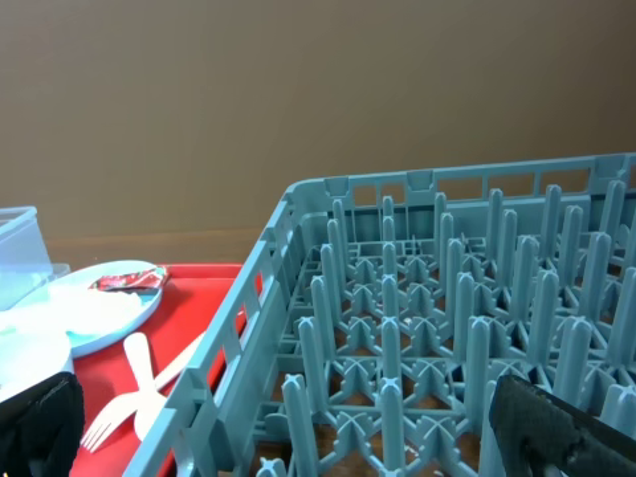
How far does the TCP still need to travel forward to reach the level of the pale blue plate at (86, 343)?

26.6 centimetres

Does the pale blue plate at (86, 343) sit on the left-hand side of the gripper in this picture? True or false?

true

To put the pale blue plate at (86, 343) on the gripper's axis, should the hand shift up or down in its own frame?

down

